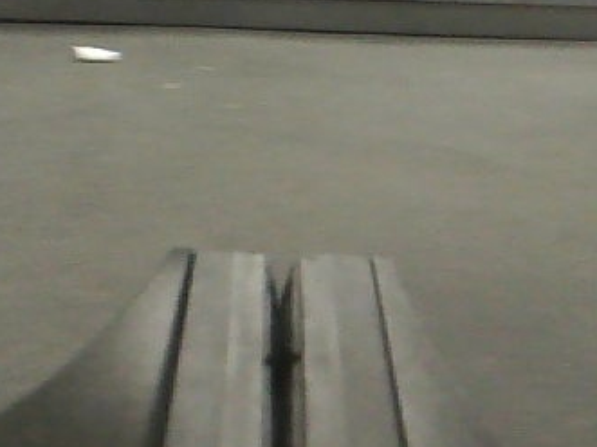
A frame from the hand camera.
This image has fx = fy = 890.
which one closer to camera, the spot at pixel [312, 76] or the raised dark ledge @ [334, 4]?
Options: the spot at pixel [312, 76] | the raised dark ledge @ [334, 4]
the spot at pixel [312, 76]
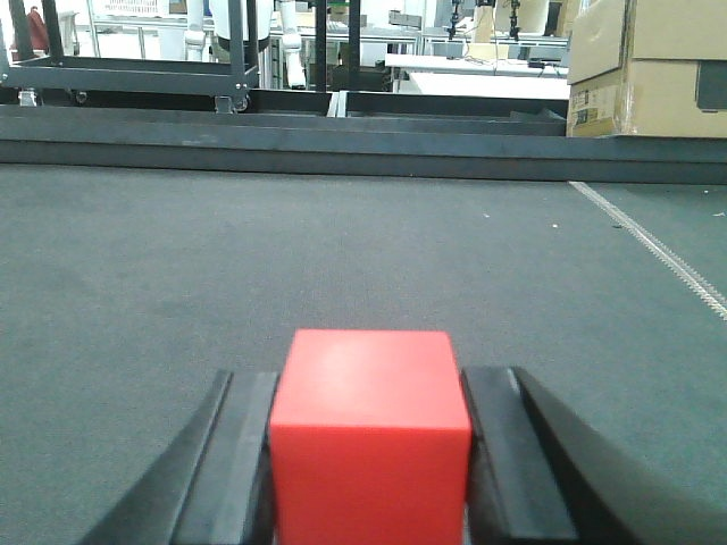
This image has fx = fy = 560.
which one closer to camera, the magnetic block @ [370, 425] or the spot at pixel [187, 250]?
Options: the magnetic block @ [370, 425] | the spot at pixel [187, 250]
the magnetic block @ [370, 425]
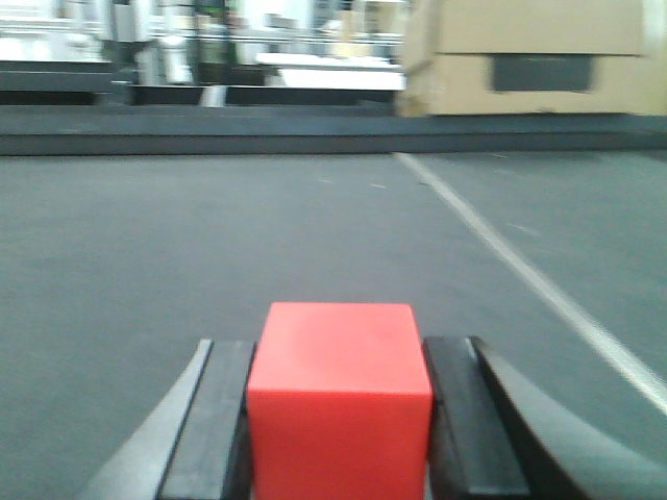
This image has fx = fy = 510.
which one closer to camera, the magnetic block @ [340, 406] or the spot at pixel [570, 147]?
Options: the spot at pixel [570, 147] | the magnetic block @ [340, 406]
the magnetic block @ [340, 406]
